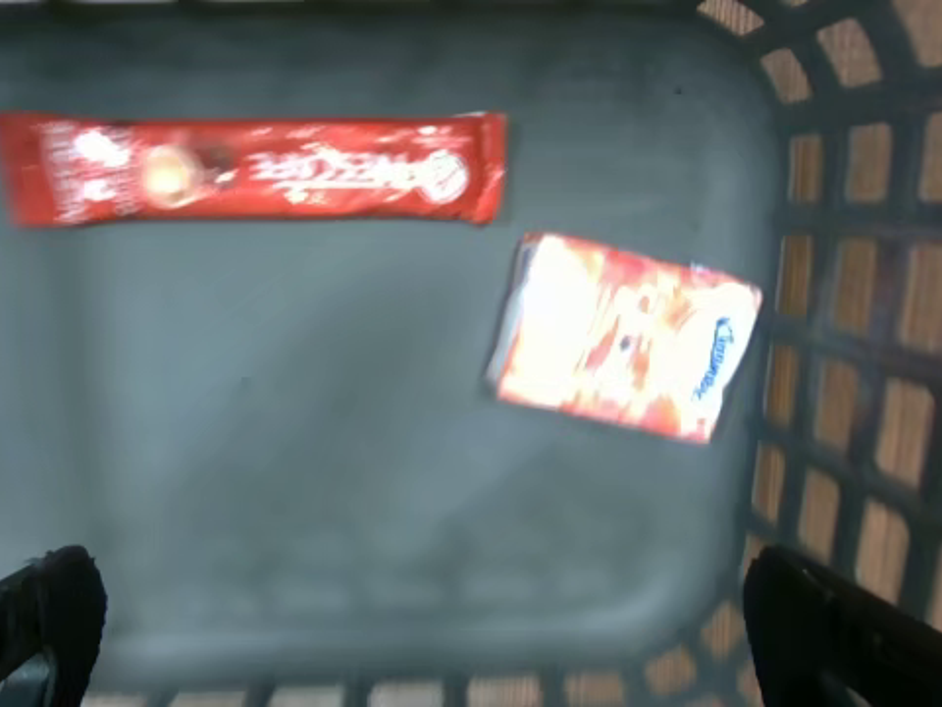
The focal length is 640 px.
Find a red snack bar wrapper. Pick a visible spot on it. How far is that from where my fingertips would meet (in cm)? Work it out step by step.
Where the fingertips would meet: pixel (424, 580), depth ≈ 9.5 cm
Red snack bar wrapper: pixel (91, 169), depth ≈ 20.1 cm
Forward = object depth - fingertip depth = 20.1 - 9.5 = 10.6 cm
Right of the fingertips ≈ -10.7 cm
Down from the fingertips ≈ -9.3 cm
Distance = sqrt(forward^2 + right^2 + down^2) = sqrt(10.6^2 + (-10.7)^2 + (-9.3)^2) = 17.7 cm
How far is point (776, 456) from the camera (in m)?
0.215
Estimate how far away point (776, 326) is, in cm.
21.1
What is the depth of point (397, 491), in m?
0.237
